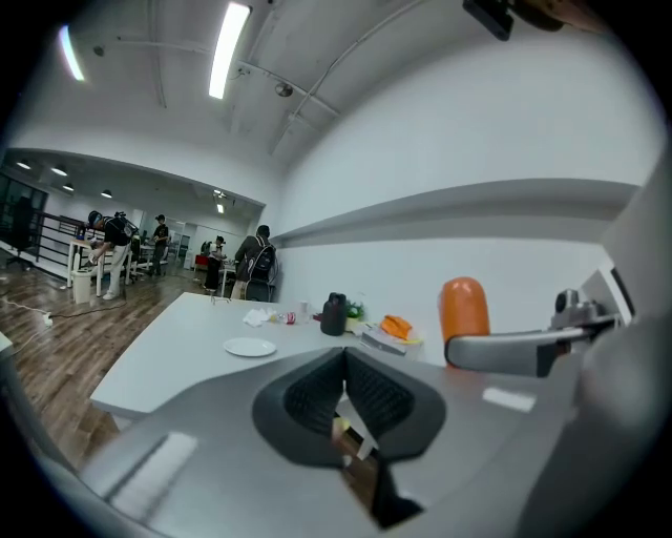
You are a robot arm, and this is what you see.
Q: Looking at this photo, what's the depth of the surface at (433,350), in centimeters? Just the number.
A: 58.1
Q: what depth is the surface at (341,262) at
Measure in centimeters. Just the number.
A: 116.3
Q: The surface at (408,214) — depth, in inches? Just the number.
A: 31.9
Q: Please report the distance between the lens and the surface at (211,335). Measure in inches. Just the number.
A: 18.0
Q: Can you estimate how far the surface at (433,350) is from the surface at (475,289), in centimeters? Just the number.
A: 64.8
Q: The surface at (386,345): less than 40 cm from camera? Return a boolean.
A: False
